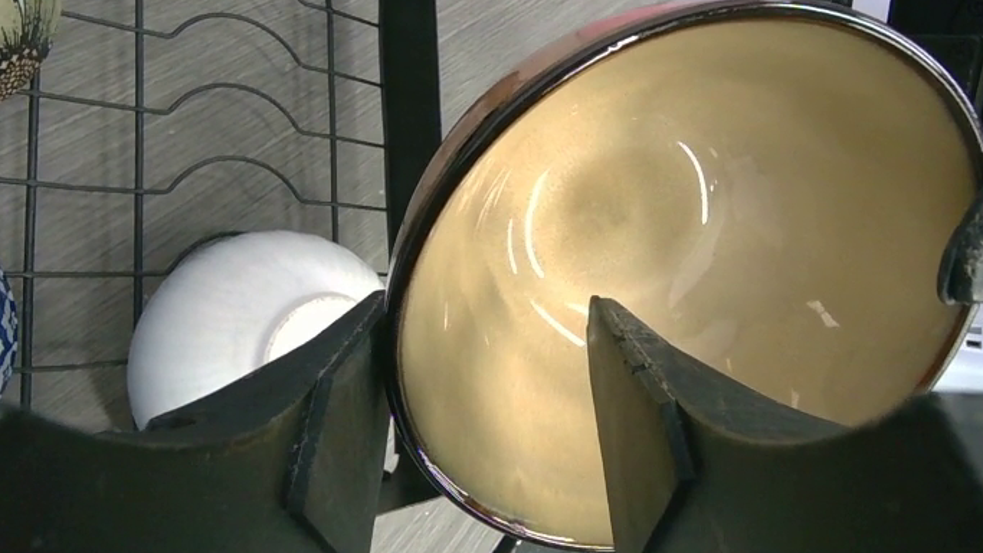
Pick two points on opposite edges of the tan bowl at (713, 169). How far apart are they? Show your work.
Physical span ≈ 12.8 cm
Edge pixels: (395, 389), (969, 105)
Span in pixels = √((969 − 395)² + (389 − 105)²) = 640 px
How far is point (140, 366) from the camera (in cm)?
23.6
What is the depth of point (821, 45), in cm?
11.8
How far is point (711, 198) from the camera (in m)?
0.157
